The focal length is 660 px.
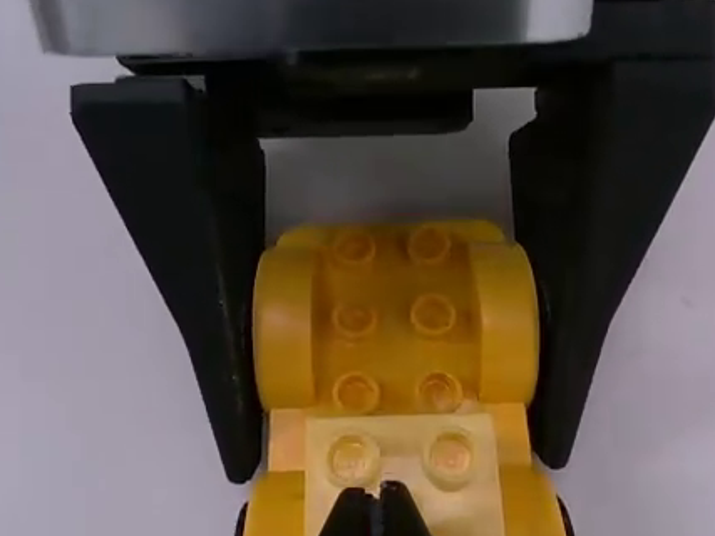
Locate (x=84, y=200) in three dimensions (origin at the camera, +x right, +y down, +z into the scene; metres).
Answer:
(-0.074, -0.018, 0.179)

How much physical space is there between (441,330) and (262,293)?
0.035m

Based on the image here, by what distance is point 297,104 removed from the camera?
13.9 cm

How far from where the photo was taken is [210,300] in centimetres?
11.5

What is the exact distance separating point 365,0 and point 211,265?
0.056 m

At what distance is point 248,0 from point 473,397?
83mm

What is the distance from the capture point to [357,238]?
0.134m

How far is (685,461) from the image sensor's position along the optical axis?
0.142m

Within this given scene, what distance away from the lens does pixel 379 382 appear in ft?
0.410

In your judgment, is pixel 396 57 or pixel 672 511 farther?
pixel 672 511

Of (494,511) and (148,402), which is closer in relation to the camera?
(494,511)

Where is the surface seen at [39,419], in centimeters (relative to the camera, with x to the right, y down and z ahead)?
(-7.5, 3.6, 15.4)

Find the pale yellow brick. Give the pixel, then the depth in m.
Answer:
(484,459), 0.113 m

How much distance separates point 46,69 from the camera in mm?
199

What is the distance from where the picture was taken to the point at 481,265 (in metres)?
0.128

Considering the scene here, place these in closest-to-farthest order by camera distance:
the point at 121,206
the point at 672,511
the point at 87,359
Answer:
1. the point at 121,206
2. the point at 672,511
3. the point at 87,359

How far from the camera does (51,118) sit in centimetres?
19.1

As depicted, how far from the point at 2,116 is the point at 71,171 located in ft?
0.103
